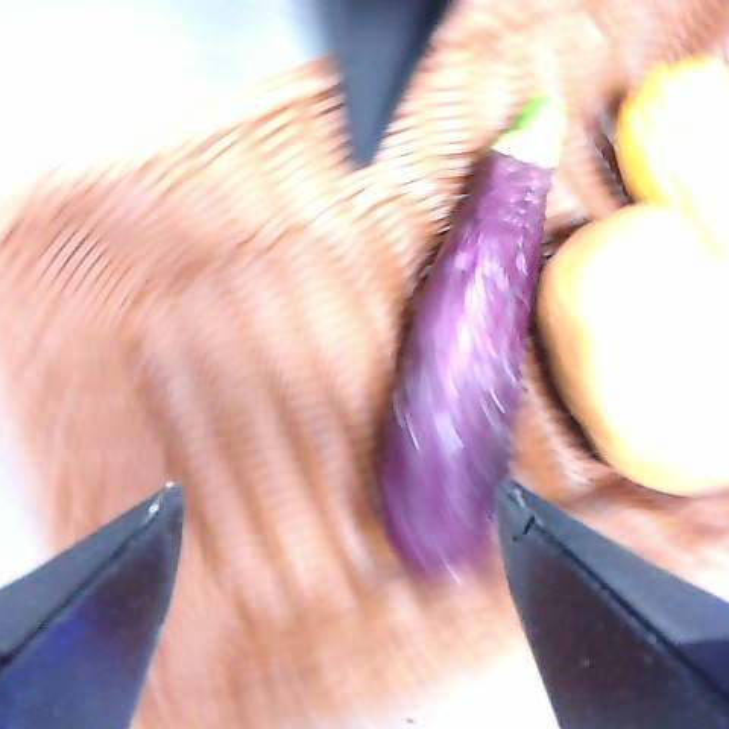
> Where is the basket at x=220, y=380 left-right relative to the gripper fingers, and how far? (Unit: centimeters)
For the basket at x=220, y=380: 4.0 centimeters left.
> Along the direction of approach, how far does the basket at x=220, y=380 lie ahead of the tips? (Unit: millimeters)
That'd be 100 millimeters.
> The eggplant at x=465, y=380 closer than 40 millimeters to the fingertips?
No
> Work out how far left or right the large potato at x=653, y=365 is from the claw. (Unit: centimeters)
Just about 9.1 centimeters right.
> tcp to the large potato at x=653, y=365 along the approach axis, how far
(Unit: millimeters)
About 74 millimeters, forward only.
